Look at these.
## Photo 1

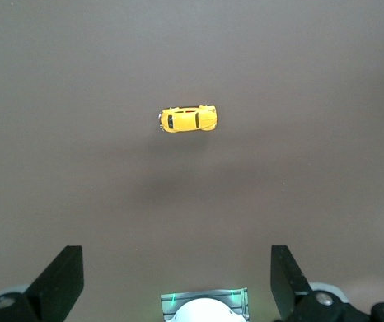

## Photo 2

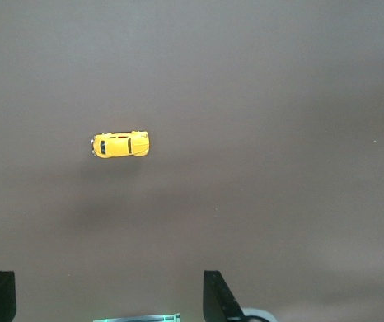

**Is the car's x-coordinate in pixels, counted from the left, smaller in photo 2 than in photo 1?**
Yes.

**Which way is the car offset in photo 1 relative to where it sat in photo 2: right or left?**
Right.

